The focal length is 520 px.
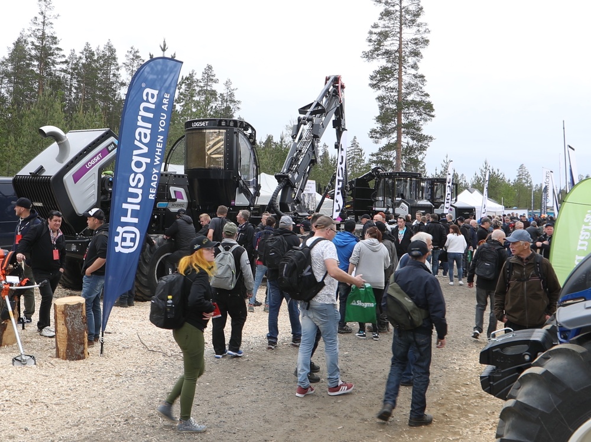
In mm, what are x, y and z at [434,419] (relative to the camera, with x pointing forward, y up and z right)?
(5152, -1954, 1371)

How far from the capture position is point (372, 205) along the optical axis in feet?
77.1

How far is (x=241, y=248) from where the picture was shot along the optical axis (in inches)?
273

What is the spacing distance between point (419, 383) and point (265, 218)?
18.8 ft

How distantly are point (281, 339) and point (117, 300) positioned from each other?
3476 mm

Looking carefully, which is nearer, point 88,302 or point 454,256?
point 88,302

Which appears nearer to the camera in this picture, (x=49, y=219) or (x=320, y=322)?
(x=320, y=322)

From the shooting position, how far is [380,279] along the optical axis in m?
7.97

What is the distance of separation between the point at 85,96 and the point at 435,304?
4277 centimetres

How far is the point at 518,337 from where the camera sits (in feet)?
12.9

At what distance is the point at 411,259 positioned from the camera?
5.17 meters

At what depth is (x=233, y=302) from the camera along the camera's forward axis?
6.82 m

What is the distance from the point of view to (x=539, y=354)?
3.79 metres

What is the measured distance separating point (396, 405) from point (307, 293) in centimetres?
150

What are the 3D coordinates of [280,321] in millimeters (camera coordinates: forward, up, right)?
(9250, -1783, -267)

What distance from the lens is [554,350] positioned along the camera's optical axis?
9.87 feet

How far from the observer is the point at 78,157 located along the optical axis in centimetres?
958

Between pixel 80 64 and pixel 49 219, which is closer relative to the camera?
pixel 49 219

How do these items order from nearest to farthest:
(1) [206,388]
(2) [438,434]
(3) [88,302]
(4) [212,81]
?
(2) [438,434] < (1) [206,388] < (3) [88,302] < (4) [212,81]

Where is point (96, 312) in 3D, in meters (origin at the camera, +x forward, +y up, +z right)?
(7.20, -1.26, -2.75)

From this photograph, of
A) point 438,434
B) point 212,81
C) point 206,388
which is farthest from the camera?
point 212,81

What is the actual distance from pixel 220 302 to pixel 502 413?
173 inches

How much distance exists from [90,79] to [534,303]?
42764 mm
